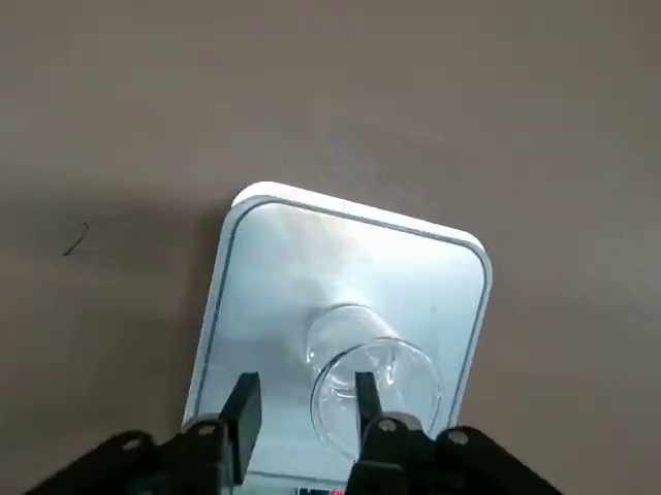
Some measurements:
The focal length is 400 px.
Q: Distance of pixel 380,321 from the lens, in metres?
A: Maybe 0.204 metres.
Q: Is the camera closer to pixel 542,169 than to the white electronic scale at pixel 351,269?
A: No.
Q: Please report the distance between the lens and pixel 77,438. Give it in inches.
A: I'd estimate 8.5 inches.
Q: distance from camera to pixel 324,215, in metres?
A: About 0.195 metres.
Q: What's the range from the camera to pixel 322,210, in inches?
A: 7.7 inches, roughly.
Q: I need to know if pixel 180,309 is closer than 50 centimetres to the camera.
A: Yes.
